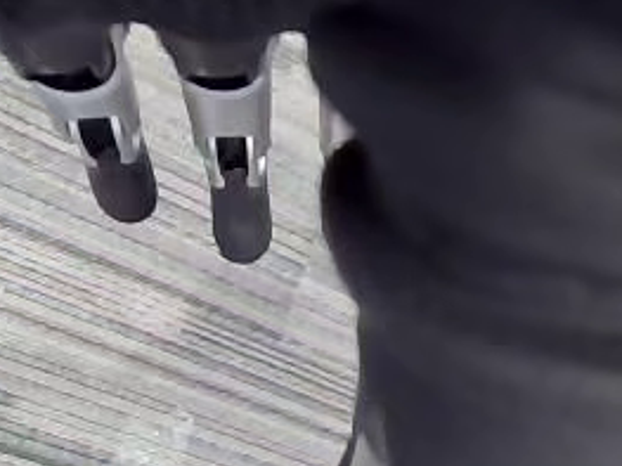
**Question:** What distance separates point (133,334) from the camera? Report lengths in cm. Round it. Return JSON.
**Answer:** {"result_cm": 64}

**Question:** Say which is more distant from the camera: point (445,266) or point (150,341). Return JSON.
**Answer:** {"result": "point (150,341)"}

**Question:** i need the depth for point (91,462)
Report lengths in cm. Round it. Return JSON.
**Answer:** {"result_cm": 60}

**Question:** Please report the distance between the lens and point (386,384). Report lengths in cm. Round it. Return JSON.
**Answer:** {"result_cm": 7}

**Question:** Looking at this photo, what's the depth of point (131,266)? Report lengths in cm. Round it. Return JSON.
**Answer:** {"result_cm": 65}

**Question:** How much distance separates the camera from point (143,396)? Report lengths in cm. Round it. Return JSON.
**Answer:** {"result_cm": 63}

